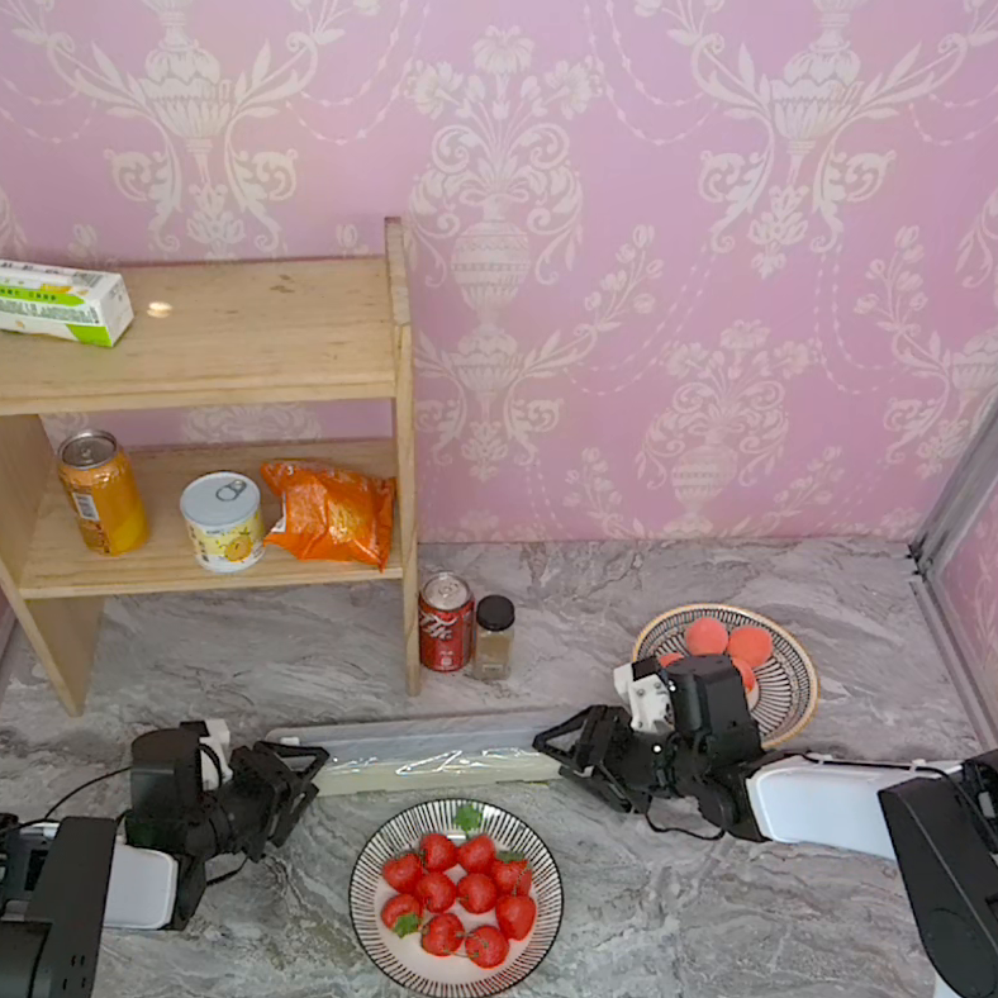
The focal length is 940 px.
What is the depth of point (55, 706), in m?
1.07
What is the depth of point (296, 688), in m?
1.09
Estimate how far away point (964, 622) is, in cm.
121.0
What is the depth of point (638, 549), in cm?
123.5
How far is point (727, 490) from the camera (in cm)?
119.2
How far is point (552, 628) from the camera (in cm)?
115.3
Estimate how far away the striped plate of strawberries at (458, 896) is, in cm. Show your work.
Opposite edges: (351, 896), (566, 896)
True size ≈ 20.6 cm
Size in pixels = 566 - 351 = 215 px
Depth = focal length * true size / size in pixels = 940 * 20.6 / 215 = 90.1 cm
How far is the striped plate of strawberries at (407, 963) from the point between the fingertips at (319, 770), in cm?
21.0
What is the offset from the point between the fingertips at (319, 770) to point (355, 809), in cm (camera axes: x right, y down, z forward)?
3.4, 4.6, 3.0
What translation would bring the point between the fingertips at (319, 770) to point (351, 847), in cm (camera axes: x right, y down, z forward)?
3.2, 8.0, 0.3
